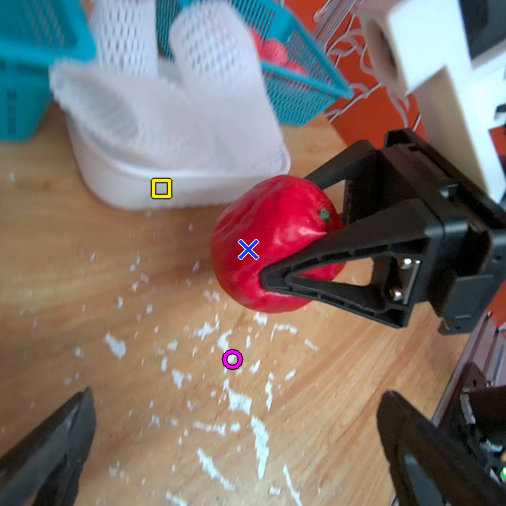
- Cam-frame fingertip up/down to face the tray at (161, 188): up
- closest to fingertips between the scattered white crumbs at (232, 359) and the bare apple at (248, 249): the bare apple
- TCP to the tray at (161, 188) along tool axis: 18.9 centimetres
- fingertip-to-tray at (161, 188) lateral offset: left 7.0 centimetres
